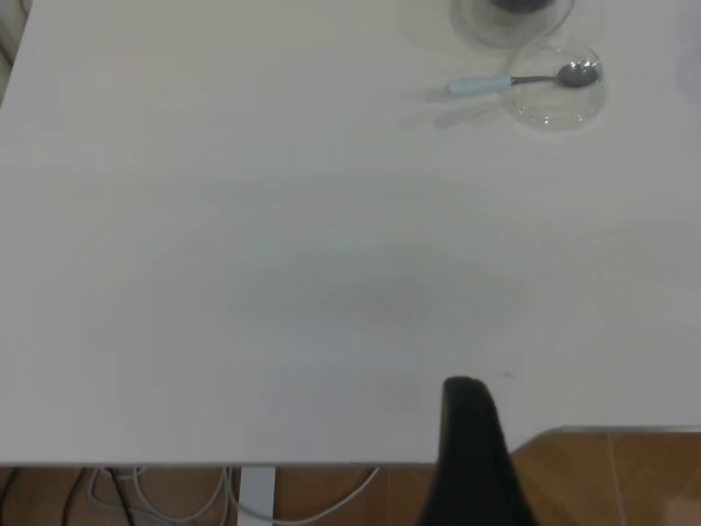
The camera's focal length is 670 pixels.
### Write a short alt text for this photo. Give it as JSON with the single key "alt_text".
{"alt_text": "Overhead view of a mostly bare white tabletop with a few small items near the top right, a dark gripper part at the bottom, and cables on the brown floor below."}

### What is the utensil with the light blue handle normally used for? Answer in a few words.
Stirring or scooping food and drinks

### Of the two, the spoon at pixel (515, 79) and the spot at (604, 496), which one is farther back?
the spot at (604, 496)

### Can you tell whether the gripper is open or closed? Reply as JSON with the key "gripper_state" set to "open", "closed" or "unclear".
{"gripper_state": "unclear"}

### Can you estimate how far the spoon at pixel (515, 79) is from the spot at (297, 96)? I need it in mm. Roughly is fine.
188 mm

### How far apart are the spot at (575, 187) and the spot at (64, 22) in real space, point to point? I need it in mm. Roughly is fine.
478 mm

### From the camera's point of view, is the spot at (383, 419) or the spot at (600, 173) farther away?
the spot at (600, 173)

